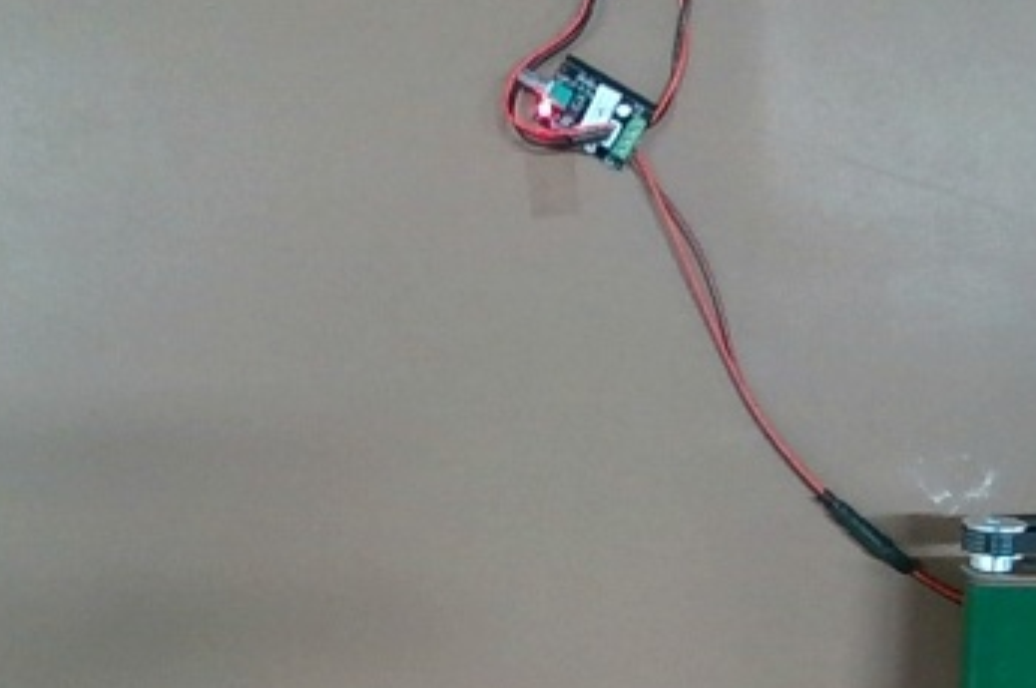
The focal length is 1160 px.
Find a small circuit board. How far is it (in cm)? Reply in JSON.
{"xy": [585, 100], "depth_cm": 54.1}
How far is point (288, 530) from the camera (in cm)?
58.1
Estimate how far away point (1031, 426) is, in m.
0.57
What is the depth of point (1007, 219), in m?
0.56
